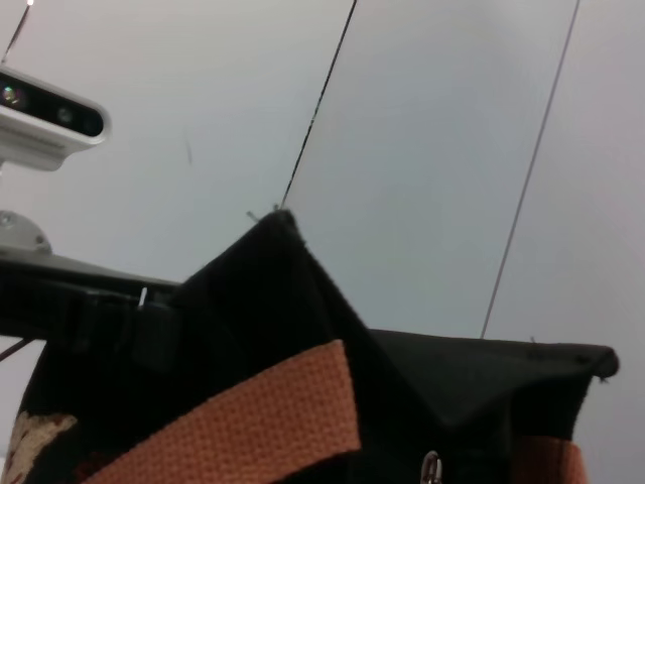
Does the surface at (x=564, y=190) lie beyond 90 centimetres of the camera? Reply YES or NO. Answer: NO
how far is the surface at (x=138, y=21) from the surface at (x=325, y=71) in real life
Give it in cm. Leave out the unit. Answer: 26.3
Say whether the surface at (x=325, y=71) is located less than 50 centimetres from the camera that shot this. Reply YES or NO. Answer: NO
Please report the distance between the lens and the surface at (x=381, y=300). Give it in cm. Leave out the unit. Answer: 69.1
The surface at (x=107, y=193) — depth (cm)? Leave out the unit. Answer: 75.9
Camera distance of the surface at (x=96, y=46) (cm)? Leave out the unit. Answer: 72.9
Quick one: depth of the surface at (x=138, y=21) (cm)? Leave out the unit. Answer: 75.4
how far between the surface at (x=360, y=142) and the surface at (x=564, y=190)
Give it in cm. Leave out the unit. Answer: 27.2
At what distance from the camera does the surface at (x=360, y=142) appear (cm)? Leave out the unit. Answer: 77.4
